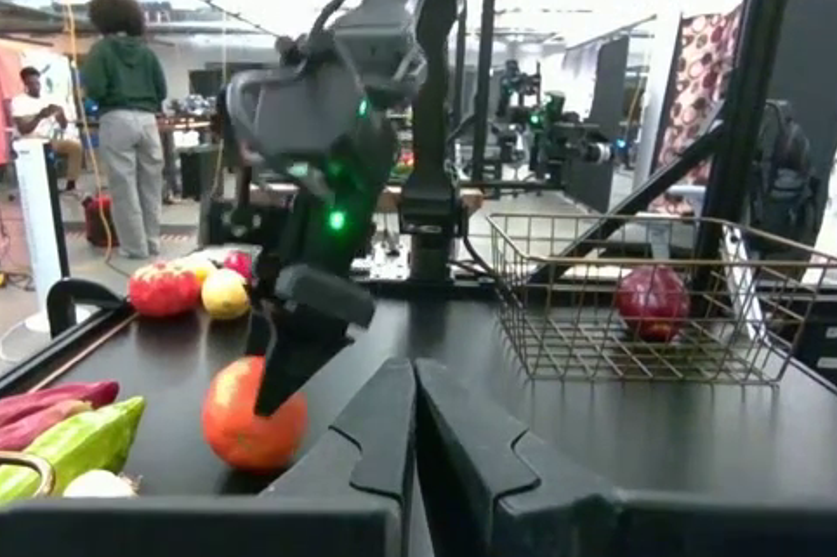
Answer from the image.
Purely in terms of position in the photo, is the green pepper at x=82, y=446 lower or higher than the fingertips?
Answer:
The green pepper at x=82, y=446 is lower in the photo.
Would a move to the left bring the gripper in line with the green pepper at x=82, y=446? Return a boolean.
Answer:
true
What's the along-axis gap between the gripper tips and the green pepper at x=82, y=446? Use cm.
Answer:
19.5 cm ahead.
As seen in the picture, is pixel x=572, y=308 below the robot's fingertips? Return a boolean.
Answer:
False.
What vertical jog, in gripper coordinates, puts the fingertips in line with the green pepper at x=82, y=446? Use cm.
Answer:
It's 15.4 cm down.
